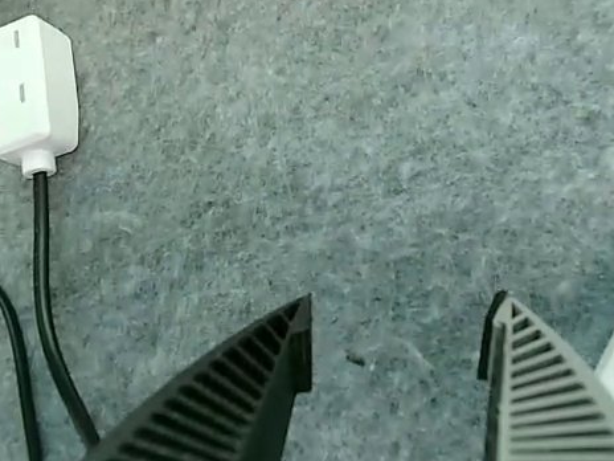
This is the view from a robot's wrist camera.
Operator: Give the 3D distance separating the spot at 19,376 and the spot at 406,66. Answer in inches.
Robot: ~6.5 in
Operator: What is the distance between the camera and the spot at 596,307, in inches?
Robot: 6.3 in.
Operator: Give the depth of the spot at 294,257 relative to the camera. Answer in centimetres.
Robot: I'd say 18.9 cm.
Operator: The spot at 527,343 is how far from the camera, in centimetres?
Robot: That's 10.7 cm.
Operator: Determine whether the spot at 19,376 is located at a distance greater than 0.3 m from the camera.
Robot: no
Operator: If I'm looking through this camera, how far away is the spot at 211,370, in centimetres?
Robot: Maybe 10.6 cm.
